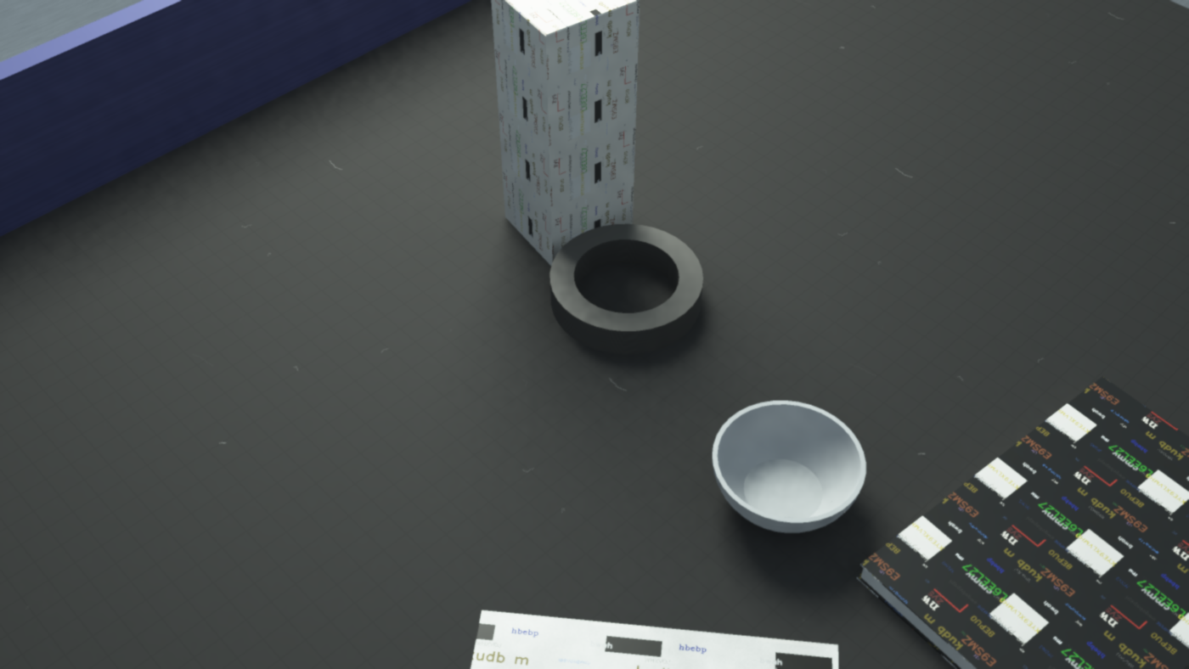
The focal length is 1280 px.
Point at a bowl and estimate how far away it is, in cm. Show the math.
Pixel: (788, 465)
Endpoints: (713, 466), (864, 466)
Size in pixels = 864 - 713 = 151 px
Real size ≈ 9.4 cm
Depth = focal length × real size / size in pixels = 1280 × 9.4 / 151 = 79.7 cm
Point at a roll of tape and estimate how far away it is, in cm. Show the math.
Pixel: (618, 325)
Endpoints: (550, 289), (701, 289)
Size in pixels = 701 - 550 = 151 px
Real size ≈ 10.8 cm
Depth = focal length × real size / size in pixels = 1280 × 10.8 / 151 = 91.5 cm
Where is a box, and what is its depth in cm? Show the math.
Pixel: (566, 115)
Endpoints: (500, 132), (634, 132)
Size in pixels = 634 - 500 = 134 px
Real size ≈ 9.7 cm
Depth = focal length × real size / size in pixels = 1280 × 9.7 / 134 = 92.7 cm
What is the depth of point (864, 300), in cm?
94.0
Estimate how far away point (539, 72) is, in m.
0.842
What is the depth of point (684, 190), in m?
1.023
